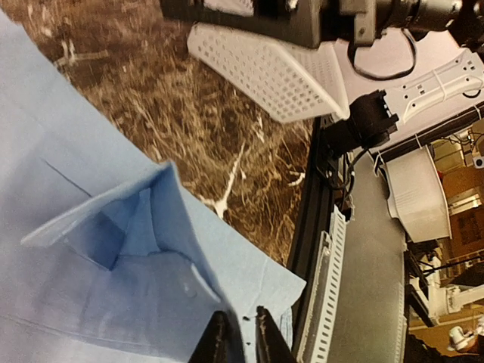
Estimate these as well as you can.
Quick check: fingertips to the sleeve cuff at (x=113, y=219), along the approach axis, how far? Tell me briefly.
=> 9.2 cm forward.
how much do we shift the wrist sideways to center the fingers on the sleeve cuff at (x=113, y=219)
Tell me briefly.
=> 9.6 cm to the left or so.
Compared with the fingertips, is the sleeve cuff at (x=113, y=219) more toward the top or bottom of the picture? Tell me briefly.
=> The sleeve cuff at (x=113, y=219) is closer to the top edge than the fingertips.
